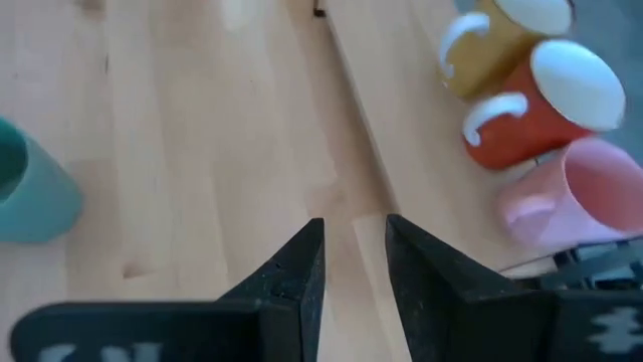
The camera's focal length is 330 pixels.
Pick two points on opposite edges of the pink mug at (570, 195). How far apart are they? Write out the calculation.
Real span: about 8.7 cm
Endpoints: (565, 149), (577, 243)
Apparent span = sqrt((577 - 565)^2 + (243 - 149)^2) = 95 px
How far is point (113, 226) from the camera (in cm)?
32.0
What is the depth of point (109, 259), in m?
0.308
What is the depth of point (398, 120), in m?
0.381
